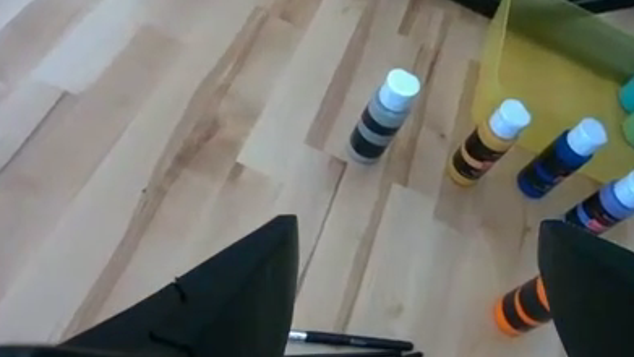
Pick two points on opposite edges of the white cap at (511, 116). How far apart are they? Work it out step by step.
True span: about 3.3 cm
Edges: (496, 135), (522, 104)
Span in the image = sqrt((522 - 496)^2 + (135 - 104)^2) = 40 px
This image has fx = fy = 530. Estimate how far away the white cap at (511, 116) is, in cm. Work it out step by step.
Depth = focal length * true span / span in the image = 530 * 3.3 / 40 = 43.7 cm
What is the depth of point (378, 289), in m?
0.415
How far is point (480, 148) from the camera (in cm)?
45.4
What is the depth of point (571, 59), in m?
0.650
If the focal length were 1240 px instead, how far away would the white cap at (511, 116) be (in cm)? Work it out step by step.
Depth = focal length * true span / span in the image = 1240 * 3.3 / 40 = 102.3 cm
